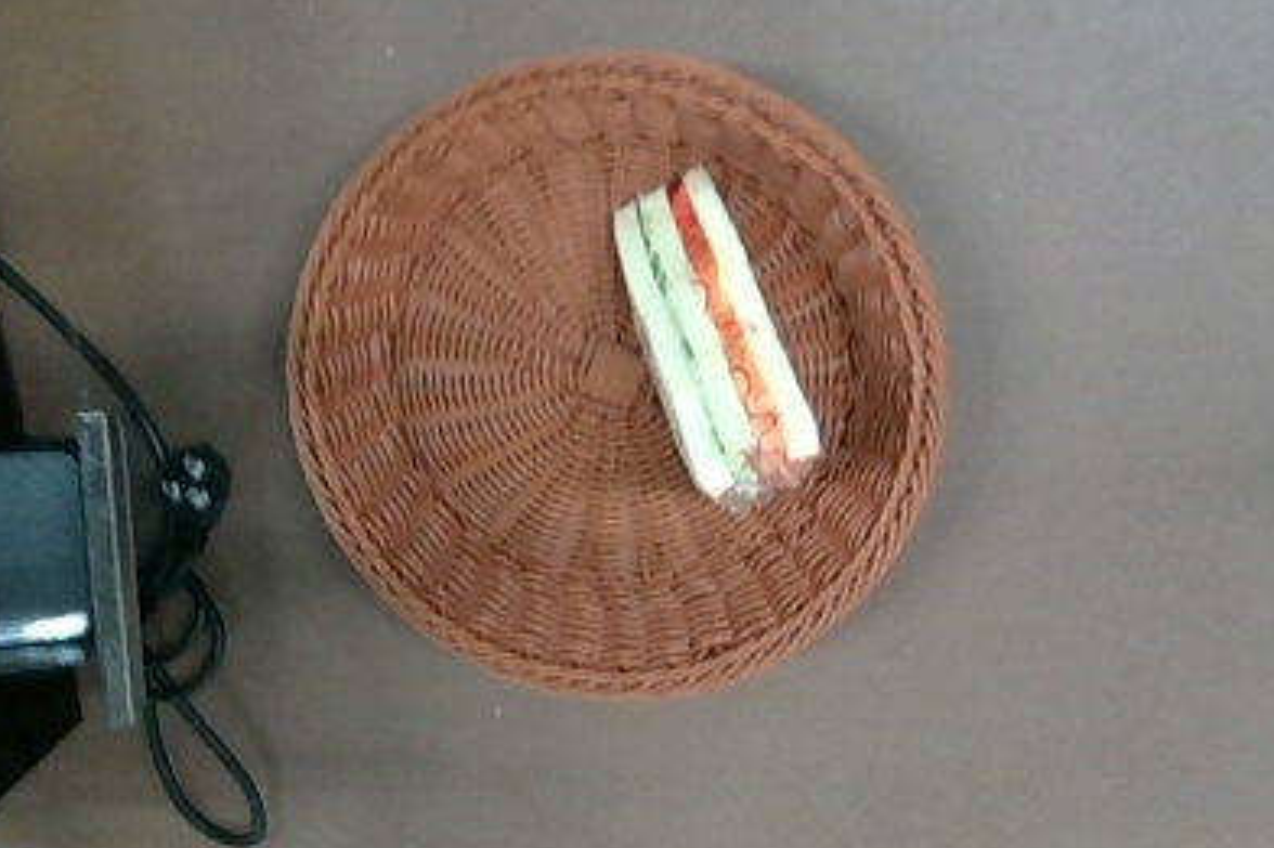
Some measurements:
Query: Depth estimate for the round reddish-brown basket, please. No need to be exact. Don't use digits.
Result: sixty-one centimetres
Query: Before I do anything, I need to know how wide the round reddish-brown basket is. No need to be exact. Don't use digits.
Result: twenty-nine centimetres
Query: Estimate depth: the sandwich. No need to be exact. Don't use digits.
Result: fifty-one centimetres
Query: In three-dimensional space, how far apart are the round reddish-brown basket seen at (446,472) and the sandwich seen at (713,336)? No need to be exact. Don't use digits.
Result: seventeen centimetres
